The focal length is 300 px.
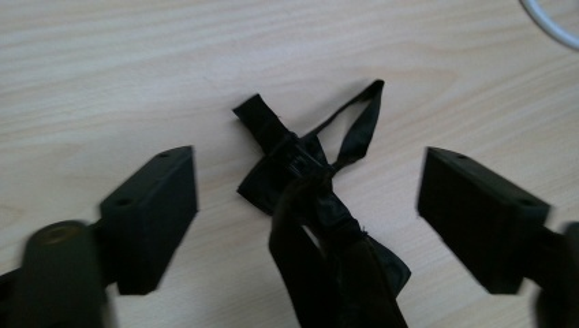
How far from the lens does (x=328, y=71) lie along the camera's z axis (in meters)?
0.17

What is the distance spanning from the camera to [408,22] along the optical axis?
0.18 meters

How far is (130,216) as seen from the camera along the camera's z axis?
67 millimetres

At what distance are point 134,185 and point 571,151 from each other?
25.6 centimetres

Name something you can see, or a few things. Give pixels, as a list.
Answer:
- bow tie (307, 185)

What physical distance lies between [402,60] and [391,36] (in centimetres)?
1.6

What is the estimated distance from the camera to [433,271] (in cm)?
17.0

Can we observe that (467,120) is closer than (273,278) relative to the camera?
No

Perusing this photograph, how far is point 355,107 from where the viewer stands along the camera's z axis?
6.58 inches

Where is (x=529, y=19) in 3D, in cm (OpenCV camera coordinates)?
(15.7, -9.5, 19.3)

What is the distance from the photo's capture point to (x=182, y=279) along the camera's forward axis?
145mm

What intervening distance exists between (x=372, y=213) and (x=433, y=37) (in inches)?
4.46

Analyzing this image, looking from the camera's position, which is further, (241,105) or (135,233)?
(241,105)

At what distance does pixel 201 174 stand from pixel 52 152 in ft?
0.23

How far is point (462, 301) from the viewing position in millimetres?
173

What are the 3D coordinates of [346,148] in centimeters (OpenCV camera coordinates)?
(3.1, -0.9, 16.3)

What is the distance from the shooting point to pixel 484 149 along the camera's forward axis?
18.2 centimetres

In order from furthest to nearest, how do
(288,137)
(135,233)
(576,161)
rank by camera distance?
(576,161) > (288,137) > (135,233)
